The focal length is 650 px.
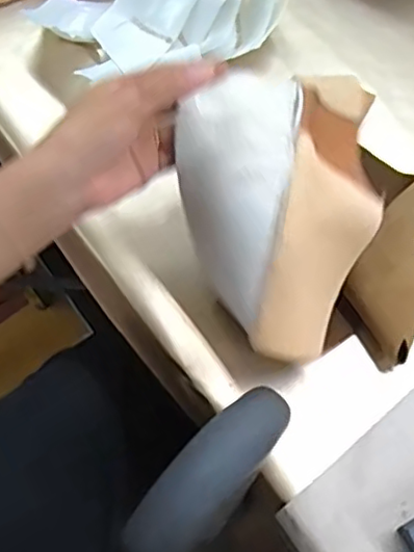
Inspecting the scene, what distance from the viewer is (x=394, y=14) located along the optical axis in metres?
0.605

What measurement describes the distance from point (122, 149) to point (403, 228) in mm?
211

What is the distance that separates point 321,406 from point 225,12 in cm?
32.4

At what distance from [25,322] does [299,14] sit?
34.10 inches

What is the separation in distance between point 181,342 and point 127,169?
139mm

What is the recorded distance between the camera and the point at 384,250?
46.4cm

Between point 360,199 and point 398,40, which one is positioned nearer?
point 360,199

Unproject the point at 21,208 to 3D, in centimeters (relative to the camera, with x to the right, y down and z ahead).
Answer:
(-10.9, -3.9, 37.2)

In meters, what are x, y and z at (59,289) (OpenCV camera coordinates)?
(-0.275, 0.025, 1.209)

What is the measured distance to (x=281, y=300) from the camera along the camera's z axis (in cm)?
42.5

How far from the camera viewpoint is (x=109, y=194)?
1.325 feet

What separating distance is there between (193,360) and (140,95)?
0.194 m

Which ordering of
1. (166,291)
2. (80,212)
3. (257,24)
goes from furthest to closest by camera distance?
(257,24) > (166,291) > (80,212)

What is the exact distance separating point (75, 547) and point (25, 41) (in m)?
0.442

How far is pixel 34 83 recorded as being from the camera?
1.828 feet

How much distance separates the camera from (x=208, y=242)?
0.429 metres

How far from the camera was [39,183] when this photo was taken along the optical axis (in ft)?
1.220

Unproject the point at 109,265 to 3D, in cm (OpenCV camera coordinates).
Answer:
(-7.5, -0.8, 49.7)

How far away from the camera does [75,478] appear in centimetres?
56.7

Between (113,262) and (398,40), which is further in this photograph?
(398,40)

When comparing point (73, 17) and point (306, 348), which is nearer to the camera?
point (306, 348)

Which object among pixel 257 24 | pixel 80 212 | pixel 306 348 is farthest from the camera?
pixel 257 24

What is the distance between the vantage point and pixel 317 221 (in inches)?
16.45
